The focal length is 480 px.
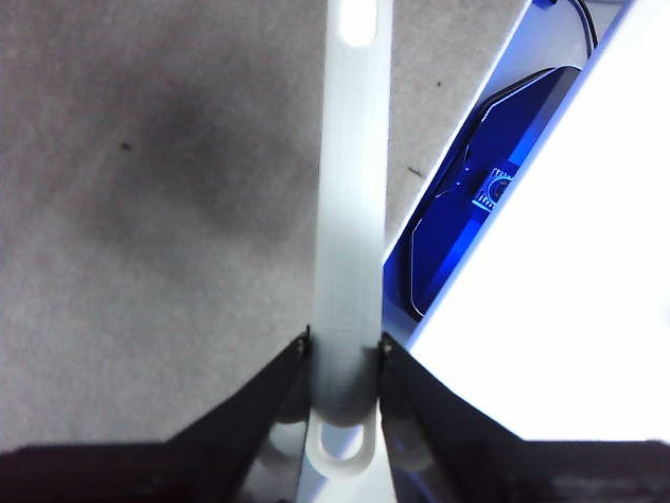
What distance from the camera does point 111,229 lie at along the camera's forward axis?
0.903 ft

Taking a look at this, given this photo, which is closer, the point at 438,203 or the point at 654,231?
the point at 654,231

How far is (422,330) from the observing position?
26.5 cm

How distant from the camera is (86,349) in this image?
0.923 ft

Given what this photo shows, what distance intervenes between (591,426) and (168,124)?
0.29 meters

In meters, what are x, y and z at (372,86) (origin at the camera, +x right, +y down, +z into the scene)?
(0.009, -0.040, 0.116)

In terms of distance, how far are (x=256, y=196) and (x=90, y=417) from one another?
0.16 m

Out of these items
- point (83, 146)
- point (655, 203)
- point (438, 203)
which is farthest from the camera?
point (438, 203)

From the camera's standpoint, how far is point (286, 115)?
26.4cm

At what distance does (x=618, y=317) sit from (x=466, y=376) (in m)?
0.09

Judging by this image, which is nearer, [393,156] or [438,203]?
[393,156]

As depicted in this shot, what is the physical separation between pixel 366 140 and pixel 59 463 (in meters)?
0.09

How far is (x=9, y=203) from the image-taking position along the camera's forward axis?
0.28 meters

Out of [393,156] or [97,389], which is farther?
[97,389]

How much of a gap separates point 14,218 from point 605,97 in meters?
0.33

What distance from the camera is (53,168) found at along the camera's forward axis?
0.903 ft

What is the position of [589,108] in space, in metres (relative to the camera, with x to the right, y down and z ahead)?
(0.133, -0.074, 0.250)

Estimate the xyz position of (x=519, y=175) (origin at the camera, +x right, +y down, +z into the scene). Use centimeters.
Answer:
(10.0, -4.1, 26.0)

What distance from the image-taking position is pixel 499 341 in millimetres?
262

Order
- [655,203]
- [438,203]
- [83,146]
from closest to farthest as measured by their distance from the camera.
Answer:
[655,203] → [83,146] → [438,203]

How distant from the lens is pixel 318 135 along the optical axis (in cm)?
26.3

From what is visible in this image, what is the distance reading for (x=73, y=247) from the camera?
27.8 centimetres

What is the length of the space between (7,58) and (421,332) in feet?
0.91
